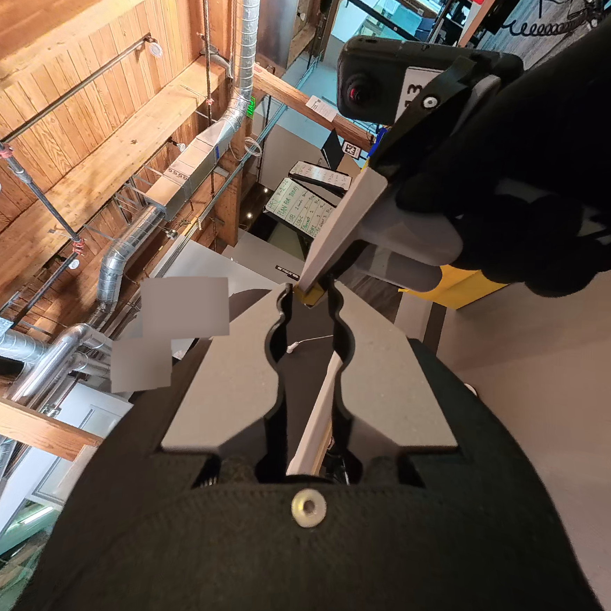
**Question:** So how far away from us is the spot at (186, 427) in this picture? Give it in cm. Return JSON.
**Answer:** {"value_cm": 6.7}

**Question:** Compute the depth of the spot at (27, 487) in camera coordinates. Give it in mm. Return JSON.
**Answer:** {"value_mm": 2963}

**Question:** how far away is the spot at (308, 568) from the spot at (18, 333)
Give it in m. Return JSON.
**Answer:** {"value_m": 3.186}

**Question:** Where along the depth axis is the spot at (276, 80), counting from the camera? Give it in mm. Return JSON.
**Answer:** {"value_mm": 4111}

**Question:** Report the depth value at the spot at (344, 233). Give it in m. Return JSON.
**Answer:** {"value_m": 0.130}

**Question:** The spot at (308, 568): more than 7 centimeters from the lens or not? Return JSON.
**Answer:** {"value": false}

